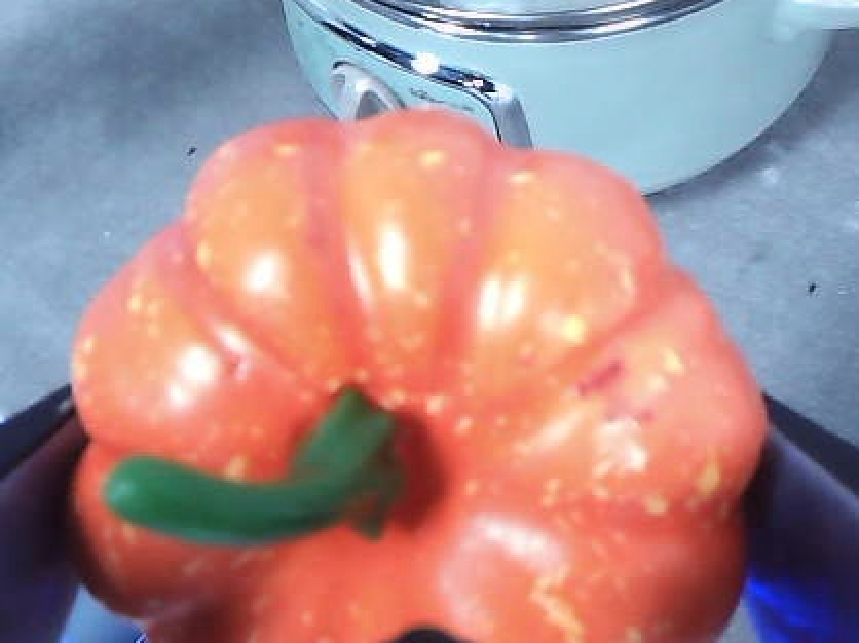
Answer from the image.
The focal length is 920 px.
hand lateral shift for the pot at pixel (601, 31): 6.4 cm to the right
the pot at pixel (601, 31) forward separation from the jaw tips along the gripper's axis: 19.6 cm
the orange pumpkin at pixel (416, 411) from gripper fingertips: 4.6 cm
